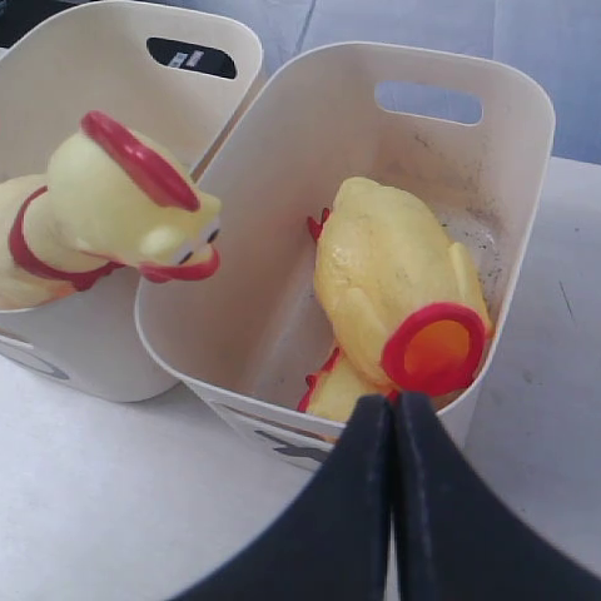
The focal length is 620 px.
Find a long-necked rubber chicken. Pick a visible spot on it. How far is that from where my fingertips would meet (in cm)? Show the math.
Where the fingertips would meet: at (389, 439), depth ≈ 12.0 cm
Long-necked rubber chicken: at (398, 287), depth ≈ 29.0 cm
Forward = object depth - fingertip depth = 29.0 - 12.0 = 17.0 cm
Right of the fingertips ≈ 0.4 cm
Down from the fingertips ≈ -2.6 cm
Total distance = √(forward² + right² + down²) = √(17.0² + 0.4² + (-2.6)²) = 17.2 cm
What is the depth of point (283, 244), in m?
0.434
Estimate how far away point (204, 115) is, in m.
0.488
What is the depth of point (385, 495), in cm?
8.6
